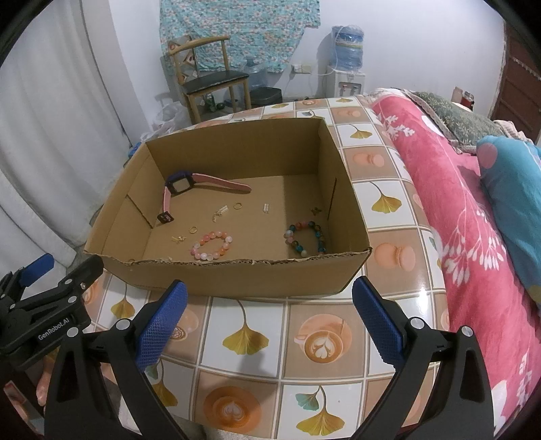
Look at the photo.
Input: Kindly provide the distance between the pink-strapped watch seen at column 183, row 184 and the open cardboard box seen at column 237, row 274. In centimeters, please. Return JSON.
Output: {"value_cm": 24.3}
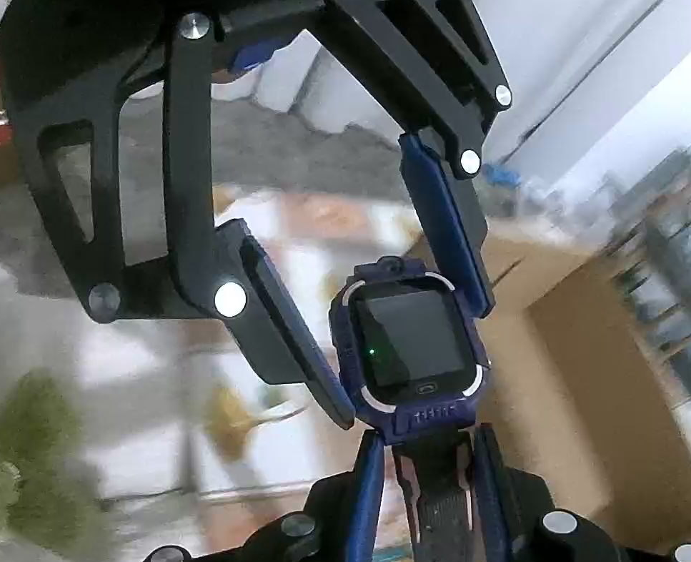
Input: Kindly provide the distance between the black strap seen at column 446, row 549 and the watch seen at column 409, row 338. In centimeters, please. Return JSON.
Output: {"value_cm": 6.0}
